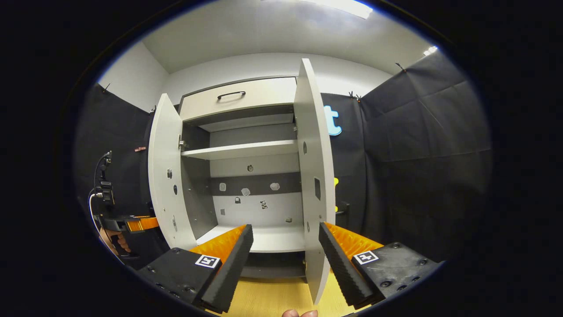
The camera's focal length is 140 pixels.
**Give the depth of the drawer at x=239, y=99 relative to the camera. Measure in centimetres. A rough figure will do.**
46cm

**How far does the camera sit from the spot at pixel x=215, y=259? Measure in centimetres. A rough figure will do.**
6cm

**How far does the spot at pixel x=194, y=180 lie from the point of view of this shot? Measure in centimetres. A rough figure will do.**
58cm

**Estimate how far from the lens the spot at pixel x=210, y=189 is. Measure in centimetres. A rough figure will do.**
72cm

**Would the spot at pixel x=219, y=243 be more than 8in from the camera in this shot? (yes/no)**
no

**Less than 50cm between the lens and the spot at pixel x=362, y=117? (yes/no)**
no

